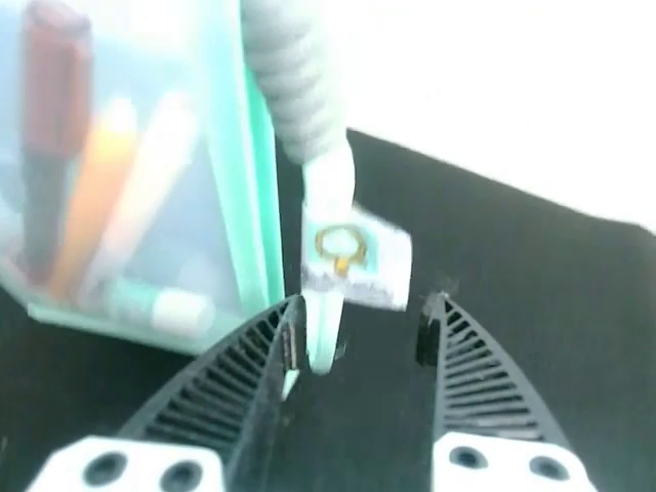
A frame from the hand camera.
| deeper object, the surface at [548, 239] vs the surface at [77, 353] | surface at [548, 239] |
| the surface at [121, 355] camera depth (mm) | 241 |
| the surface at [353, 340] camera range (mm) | 270 |
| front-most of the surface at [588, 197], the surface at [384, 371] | surface at [384, 371] |
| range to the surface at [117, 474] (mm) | 74 |
